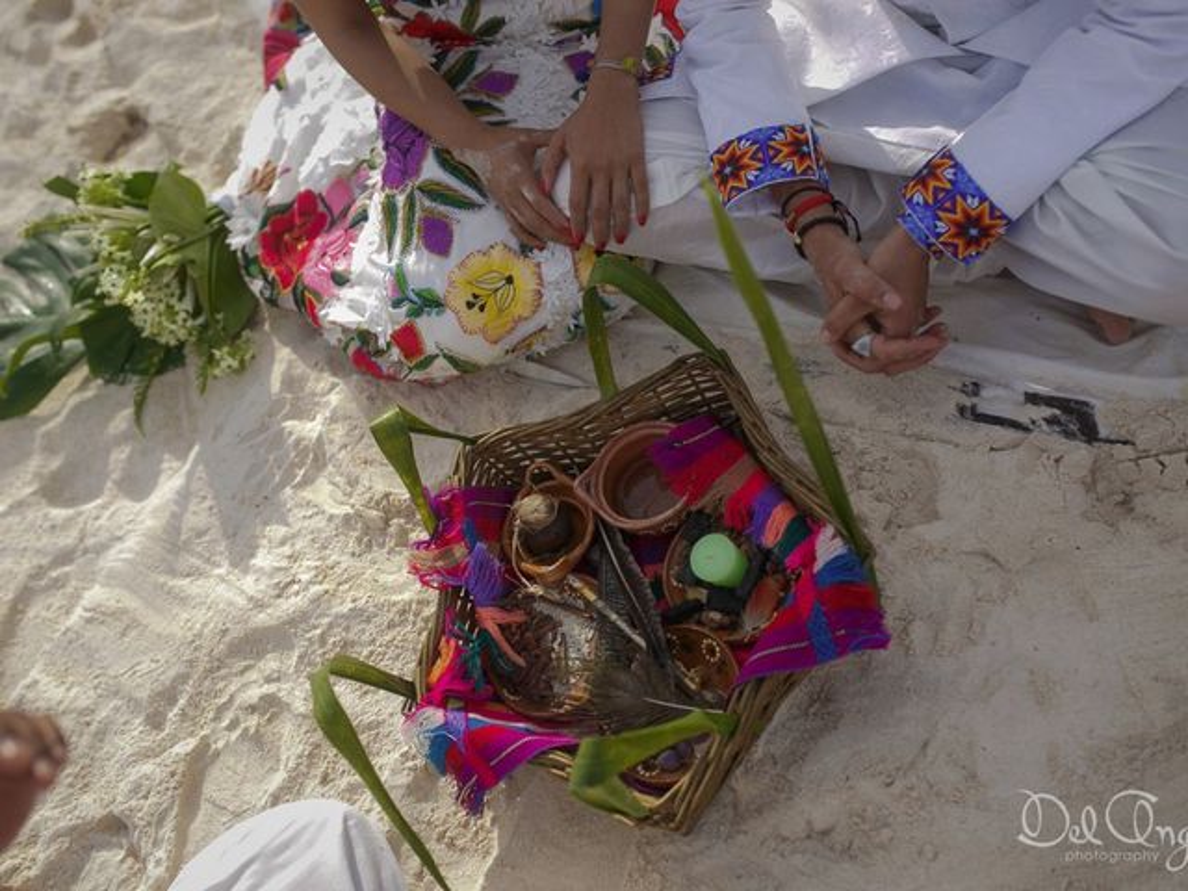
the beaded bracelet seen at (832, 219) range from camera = 1.74 meters.
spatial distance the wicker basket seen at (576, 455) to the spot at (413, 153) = 0.42 meters.
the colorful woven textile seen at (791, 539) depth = 1.64 meters.
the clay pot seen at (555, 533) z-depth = 1.75 meters.
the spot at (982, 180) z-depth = 1.68 meters.
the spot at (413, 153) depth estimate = 1.96 meters.
